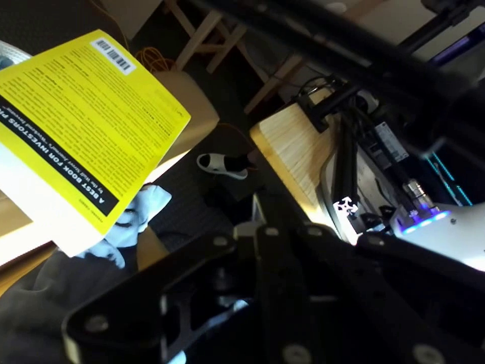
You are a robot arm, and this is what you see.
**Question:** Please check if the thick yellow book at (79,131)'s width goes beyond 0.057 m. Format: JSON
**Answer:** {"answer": true}

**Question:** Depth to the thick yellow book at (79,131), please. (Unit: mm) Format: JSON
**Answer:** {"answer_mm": 298}

